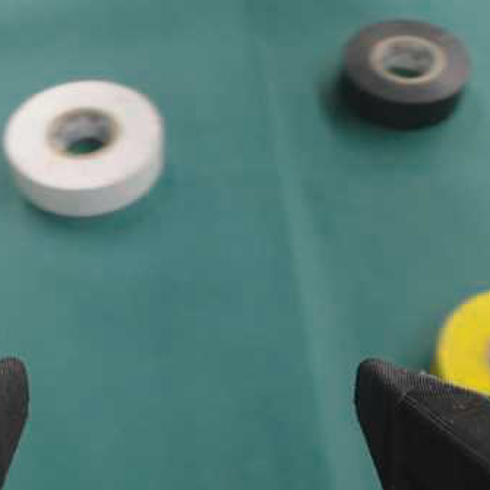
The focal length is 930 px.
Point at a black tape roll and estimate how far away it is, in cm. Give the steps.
Position in the image: (405, 66)
Edge pixels: (345, 74), (468, 74)
Apparent size = 468 - 345 = 123 px
Actual size ~ 6.2 cm
Distance from the camera = focal length * actual size / apparent size = 930 * 6.2 / 123 = 46.9 cm
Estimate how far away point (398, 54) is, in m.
0.492
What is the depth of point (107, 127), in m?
0.467
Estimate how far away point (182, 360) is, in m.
0.400
